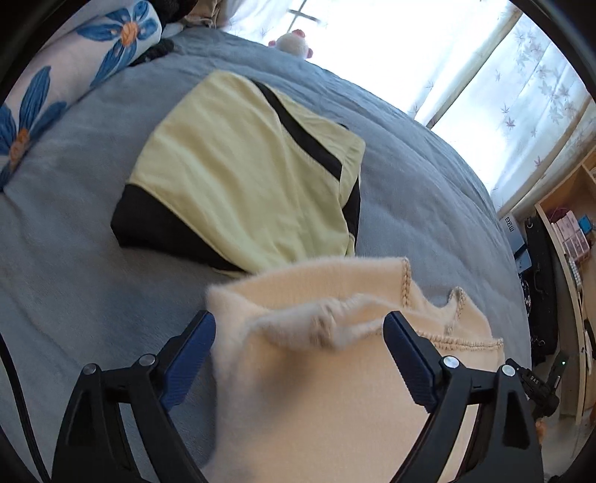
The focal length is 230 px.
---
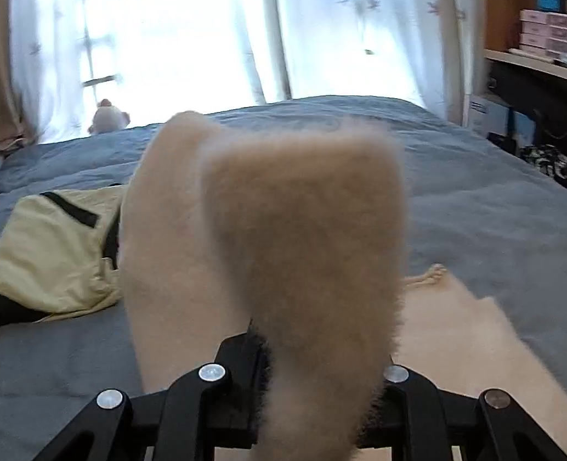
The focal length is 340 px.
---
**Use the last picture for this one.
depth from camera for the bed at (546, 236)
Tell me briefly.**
I'd estimate 45.0 centimetres.

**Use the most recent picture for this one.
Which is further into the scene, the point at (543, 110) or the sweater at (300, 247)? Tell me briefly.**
The point at (543, 110), I'd say.

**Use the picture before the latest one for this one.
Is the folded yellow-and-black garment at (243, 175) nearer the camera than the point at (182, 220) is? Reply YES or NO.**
NO

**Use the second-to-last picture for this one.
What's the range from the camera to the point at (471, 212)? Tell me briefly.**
I'd say 56.3 centimetres.

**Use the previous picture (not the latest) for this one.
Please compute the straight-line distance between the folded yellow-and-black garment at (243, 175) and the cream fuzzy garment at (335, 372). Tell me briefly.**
Somewhere around 21.6 centimetres.

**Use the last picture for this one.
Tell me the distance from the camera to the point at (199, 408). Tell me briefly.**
Depth: 6.4 centimetres.

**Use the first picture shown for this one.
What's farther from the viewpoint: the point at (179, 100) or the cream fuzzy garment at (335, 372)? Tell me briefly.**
The point at (179, 100) is the more distant one.

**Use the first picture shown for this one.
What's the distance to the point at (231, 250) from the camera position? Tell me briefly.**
The camera is 19.9 centimetres from the point at (231, 250).

